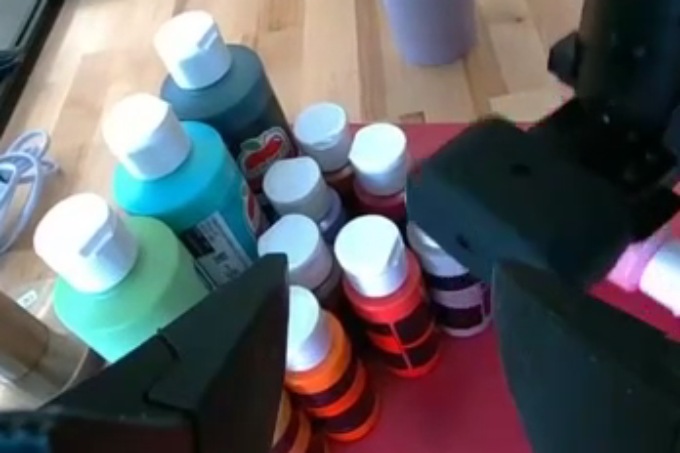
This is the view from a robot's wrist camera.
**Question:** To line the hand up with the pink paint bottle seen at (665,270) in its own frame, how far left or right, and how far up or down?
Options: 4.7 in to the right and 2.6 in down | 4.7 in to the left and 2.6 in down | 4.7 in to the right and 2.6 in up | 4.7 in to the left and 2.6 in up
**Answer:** 4.7 in to the right and 2.6 in down

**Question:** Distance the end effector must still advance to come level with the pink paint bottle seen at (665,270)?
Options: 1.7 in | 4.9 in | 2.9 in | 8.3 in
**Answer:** 4.9 in

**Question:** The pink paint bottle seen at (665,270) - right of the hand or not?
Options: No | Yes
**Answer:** Yes

